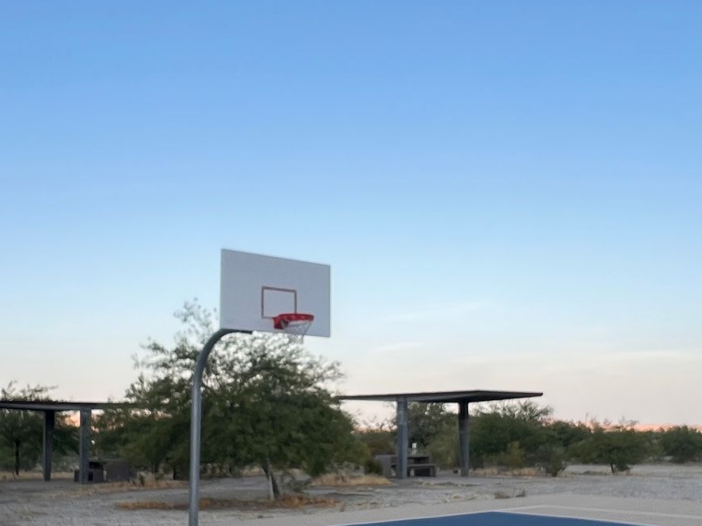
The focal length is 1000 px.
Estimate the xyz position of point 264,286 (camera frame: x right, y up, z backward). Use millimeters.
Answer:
(-1600, -440, -18301)

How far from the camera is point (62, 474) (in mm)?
39154

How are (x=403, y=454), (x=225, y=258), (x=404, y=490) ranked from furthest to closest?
(x=403, y=454)
(x=404, y=490)
(x=225, y=258)

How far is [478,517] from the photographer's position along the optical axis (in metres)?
19.9

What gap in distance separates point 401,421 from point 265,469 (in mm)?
12325

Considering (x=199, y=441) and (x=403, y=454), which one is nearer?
(x=199, y=441)

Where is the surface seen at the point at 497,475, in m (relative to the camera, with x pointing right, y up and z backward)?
(5.75, -8.39, -39.15)

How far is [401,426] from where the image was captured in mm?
35723

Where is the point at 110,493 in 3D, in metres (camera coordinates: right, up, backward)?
(-6.82, -6.52, -27.70)

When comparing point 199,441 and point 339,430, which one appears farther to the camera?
point 339,430

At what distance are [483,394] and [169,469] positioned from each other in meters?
11.4

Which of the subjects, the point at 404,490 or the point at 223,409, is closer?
the point at 223,409

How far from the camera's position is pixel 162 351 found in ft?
79.3

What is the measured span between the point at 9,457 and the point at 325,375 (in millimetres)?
17609

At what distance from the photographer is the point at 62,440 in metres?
37.9

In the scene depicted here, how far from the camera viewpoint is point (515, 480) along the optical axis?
1383 inches

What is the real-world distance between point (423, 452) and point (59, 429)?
18.6 metres

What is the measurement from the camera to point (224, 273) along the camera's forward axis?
17673mm

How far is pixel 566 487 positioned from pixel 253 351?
12171mm

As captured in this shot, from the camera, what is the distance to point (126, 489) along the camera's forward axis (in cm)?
2962

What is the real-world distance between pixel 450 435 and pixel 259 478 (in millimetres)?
16268

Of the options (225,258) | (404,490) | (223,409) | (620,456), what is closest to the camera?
(225,258)

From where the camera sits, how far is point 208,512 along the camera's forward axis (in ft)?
70.6
